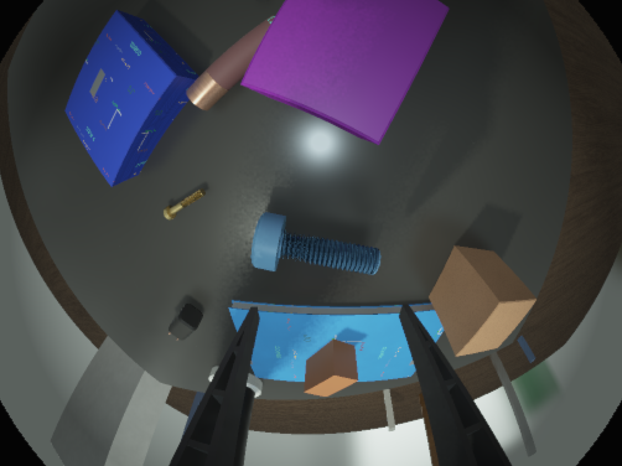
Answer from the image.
Operator: How far do you reckon the battery at (227, 68) is from the box at (478, 300)?
Robot: approx 22.0 cm
Operator: In the actual world, the charger at (186, 321) is how far from the bolt at (307, 248)?
Robot: About 16.1 cm.
Operator: whats closer to the camera the box at (478, 300) or the charger at (186, 321)
Robot: The closer one is the box.
Operator: camera to the battery at (227, 68) distance pls
Robot: I'd estimate 9.3 cm.
Operator: What is the depth value of the block at (331, 368)?
Robot: Somewhere near 17.9 cm.
Operator: how far away is the block at (331, 368) from the book at (321, 325)
Robot: That's roughly 4.4 cm.
